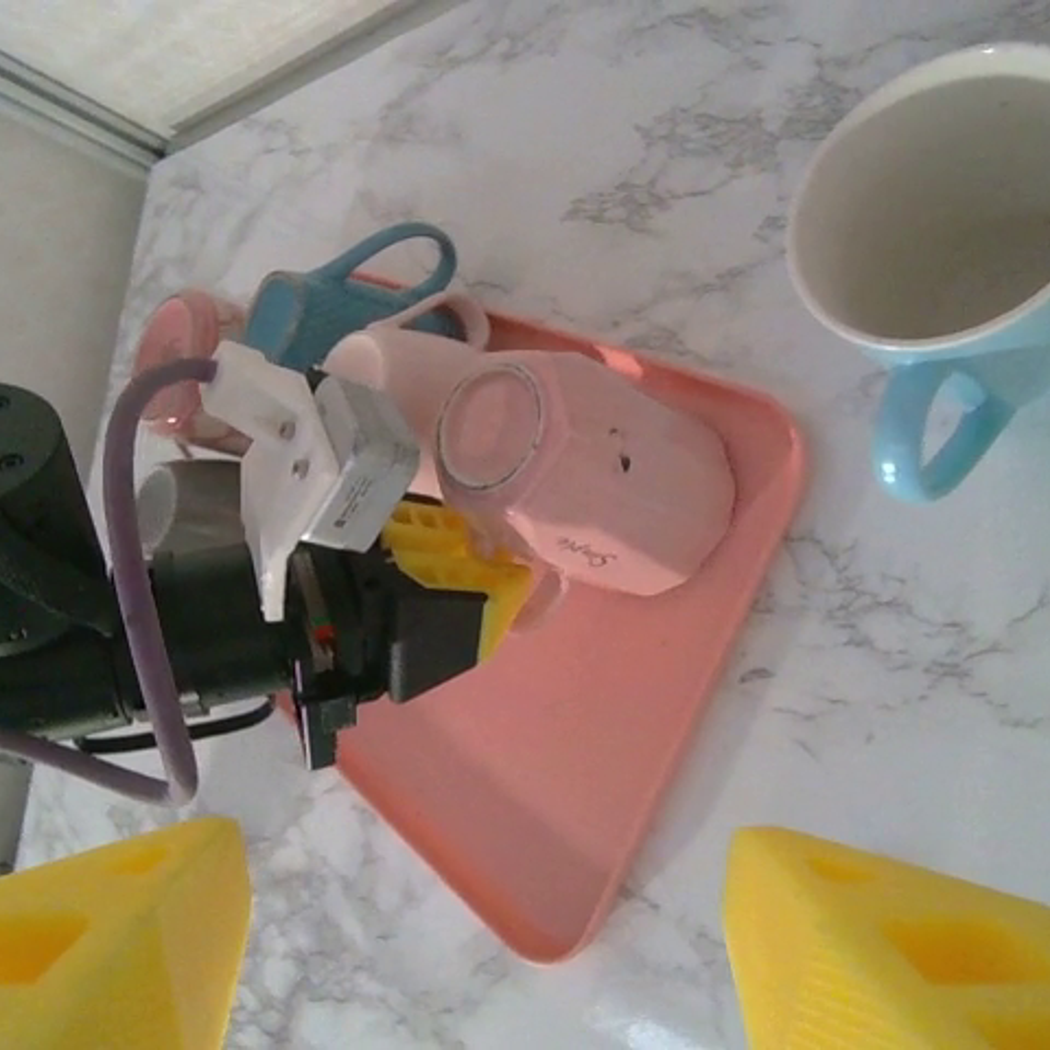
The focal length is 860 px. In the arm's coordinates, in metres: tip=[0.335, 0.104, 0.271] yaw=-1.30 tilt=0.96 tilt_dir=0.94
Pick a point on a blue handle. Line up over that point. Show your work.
Blue handle: pixel (911, 392)
Spot straight below the gripper: (1007, 802)
Error right in the image ~ 0.010 m, after correcting for the viewing angle (in raw pixels, the point is left of the landing spot)
Error up in the image ~ 0.109 m
Image right, in the arm's axes = (cos(yaw), sin(yaw)) = (cos(-1.30), sin(-1.30)) = (0.267, -0.964)
Image up, in the arm's axes = (-sin(yaw), cos(yaw)) = (0.964, 0.267)
Move = error right * image right + error up * image up = 0.010 * (0.267, -0.964) + 0.109 * (0.964, 0.267) = (0.108, 0.019) m
Goal = tip + move = (0.335, 0.104) + (0.108, 0.019) = (0.443, 0.123) m
Distance to move = sqrt(0.108**2 + 0.019**2) = 0.110 m
Lined up to begin with (within 0.02 m)? 0.110 >= 0.02, so no
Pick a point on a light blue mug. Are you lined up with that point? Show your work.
Light blue mug: pixel (970, 224)
Spot straight below the gripper: (1007, 802)
Error right in the image ~ 0.023 m, after correcting for the viewing angle (in raw pixels, the point is left of the landing spot)
Error up in the image ~ 0.181 m
Image right, in the arm's axes = (cos(yaw), sin(yaw)) = (cos(-1.30), sin(-1.30)) = (0.267, -0.964)
Image up, in the arm's axes = (-sin(yaw), cos(yaw)) = (0.964, 0.267)
Move = error right * image right + error up * image up = 0.023 * (0.267, -0.964) + 0.181 * (0.964, 0.267) = (0.181, 0.026) m
Goal = tip + move = (0.335, 0.104) + (0.181, 0.026) = (0.516, 0.130) m
Distance to move = sqrt(0.181**2 + 0.026**2) = 0.183 m
Lined up (within 0.02 m)? 0.183 >= 0.02, so no
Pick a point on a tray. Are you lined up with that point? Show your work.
Tray: pixel (521, 775)
Spot straight below the gripper: (1007, 802)
Error right in the image ~ -0.203 m
Error up in the image ~ 0.008 m
Image right, in the arm's axes = (cos(yaw), sin(yaw)) = (cos(-1.30), sin(-1.30)) = (0.267, -0.964)
Image up, in the arm's axes = (-sin(yaw), cos(yaw)) = (0.964, 0.267)
Move = error right * image right + error up * image up = -0.203 * (0.267, -0.964) + 0.008 * (0.964, 0.267) = (-0.046, 0.198) m
Goal = tip + move = (0.335, 0.104) + (-0.046, 0.198) = (0.289, 0.302) m
Distance to move = sqrt((-0.046)**2 + 0.198**2) = 0.203 m
Lined up (within 0.02 m)? 0.203 >= 0.02, so no
